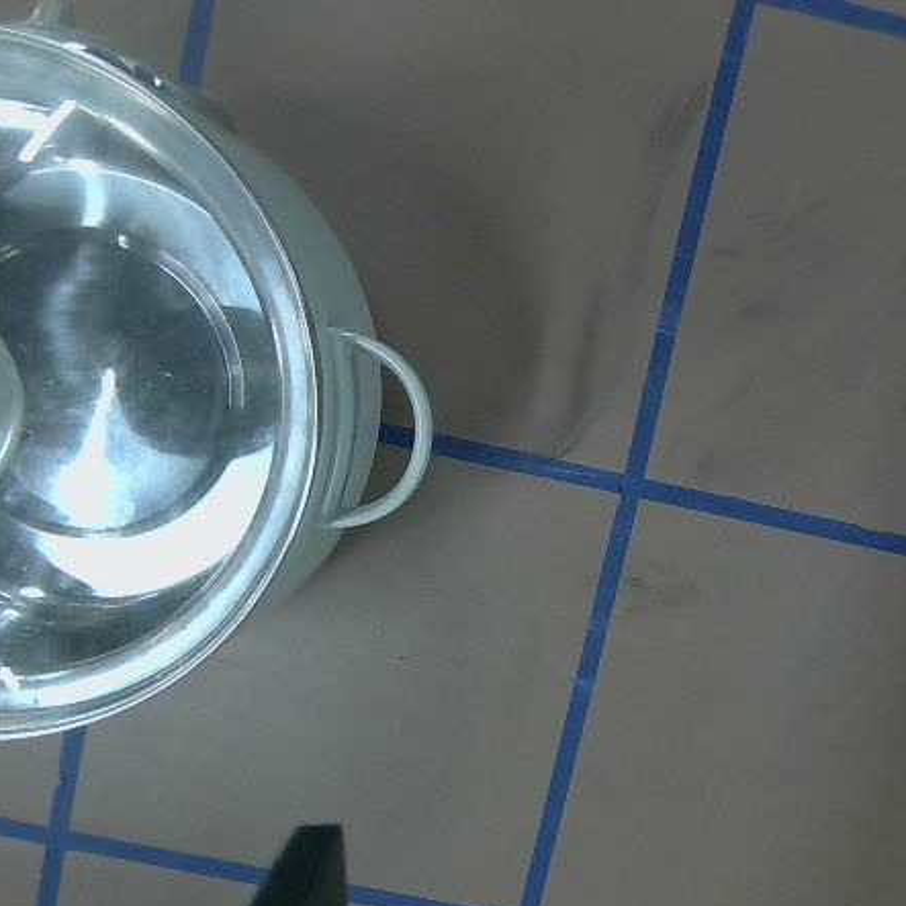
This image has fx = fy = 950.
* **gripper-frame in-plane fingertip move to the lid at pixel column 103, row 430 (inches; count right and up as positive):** [-7.7, 2.4]
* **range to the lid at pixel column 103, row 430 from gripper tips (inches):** 12.1
